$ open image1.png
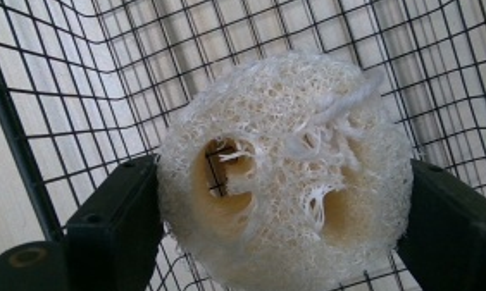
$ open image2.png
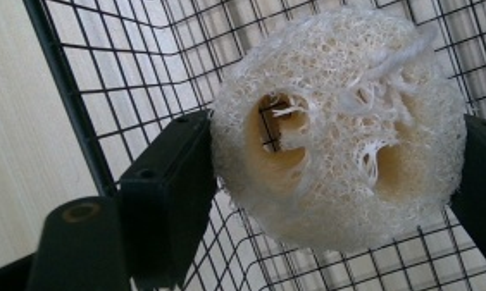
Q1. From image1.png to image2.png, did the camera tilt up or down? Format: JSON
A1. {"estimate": "down"}

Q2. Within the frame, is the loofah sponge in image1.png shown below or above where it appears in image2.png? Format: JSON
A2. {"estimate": "below"}

